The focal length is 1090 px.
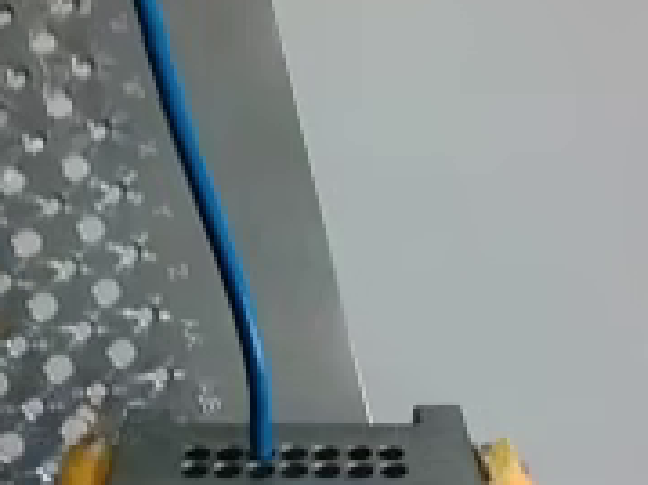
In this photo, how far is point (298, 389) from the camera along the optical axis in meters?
0.346

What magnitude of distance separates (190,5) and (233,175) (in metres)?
0.055

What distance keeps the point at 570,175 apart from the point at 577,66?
3.7cm

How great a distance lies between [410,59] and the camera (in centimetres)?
37.5

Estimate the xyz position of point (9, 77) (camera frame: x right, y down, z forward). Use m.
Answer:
(-0.096, -0.050, 0.335)

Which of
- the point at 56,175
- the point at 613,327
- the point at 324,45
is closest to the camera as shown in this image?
the point at 56,175

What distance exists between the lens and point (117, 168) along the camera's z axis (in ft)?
1.113

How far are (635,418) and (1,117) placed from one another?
0.799 ft

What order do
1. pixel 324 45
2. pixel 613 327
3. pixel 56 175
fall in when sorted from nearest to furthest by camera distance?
pixel 56 175, pixel 324 45, pixel 613 327

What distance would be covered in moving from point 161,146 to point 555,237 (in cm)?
14.2

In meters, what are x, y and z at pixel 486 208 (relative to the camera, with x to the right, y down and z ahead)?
(0.056, -0.012, 0.381)

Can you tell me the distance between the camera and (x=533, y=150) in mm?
385

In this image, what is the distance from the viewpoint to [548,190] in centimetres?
38.6

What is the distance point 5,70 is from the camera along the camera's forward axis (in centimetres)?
33.4

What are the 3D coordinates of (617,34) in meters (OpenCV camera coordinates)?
(0.102, -0.072, 0.393)

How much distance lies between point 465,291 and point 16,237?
0.152 meters

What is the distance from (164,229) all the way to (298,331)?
0.175 ft

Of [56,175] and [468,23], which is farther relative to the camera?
[468,23]

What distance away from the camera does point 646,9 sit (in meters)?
0.396

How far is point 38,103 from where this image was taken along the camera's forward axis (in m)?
0.335

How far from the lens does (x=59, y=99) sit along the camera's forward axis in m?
0.338

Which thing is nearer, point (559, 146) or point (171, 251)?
point (171, 251)
